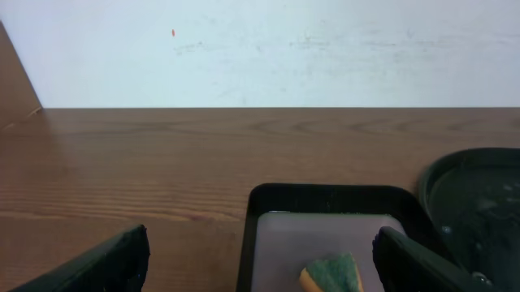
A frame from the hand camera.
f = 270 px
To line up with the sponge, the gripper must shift right.
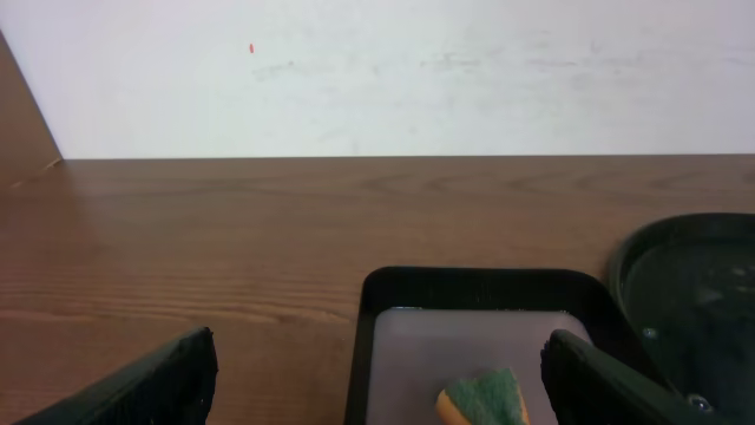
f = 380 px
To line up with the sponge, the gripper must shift right.
